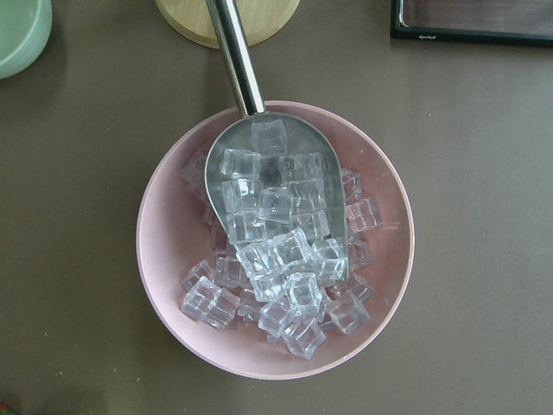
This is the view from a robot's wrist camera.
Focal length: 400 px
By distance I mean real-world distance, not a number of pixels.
Point 326,255 and point 495,167 are 8.3 inches apart.
The camera sees point 386,52 at a depth of 15.4 inches.
From where the picture was taken, point 495,167 is about 15.1 inches away.
Point 471,132 has a depth from the camera of 15.2 inches.
